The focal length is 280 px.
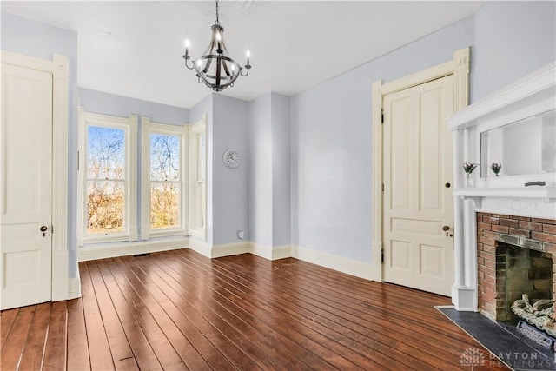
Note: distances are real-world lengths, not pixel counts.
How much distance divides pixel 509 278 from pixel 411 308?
3.01 feet

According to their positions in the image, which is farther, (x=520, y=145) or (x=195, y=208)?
(x=195, y=208)

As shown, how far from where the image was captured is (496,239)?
8.46 ft

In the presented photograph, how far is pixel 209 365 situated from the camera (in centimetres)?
201

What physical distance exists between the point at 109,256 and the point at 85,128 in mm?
2407

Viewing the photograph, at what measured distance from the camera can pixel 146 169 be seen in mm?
5734

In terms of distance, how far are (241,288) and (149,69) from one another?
346 centimetres

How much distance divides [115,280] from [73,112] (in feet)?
7.42

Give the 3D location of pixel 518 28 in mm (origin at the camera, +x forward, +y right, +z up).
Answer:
(2475, 2099, 1374)

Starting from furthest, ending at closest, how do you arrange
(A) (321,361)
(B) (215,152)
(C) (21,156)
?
(B) (215,152) → (C) (21,156) → (A) (321,361)

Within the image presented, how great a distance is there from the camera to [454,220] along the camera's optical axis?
9.83ft

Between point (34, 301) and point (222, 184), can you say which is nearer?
point (34, 301)

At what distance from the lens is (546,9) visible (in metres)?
2.28

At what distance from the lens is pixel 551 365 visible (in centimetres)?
193

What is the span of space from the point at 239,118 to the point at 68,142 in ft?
10.1

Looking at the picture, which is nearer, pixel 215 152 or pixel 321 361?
pixel 321 361

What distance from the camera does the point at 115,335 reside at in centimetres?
241

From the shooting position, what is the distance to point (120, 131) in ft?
18.3

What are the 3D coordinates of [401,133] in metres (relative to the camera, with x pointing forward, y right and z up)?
(3.65, 1.60, 0.67)

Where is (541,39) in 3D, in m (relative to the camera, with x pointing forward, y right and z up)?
(2.30, 2.14, 1.19)

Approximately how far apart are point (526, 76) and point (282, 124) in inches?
149

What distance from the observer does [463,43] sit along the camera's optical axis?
304 centimetres

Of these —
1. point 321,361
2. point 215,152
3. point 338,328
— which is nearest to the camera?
point 321,361
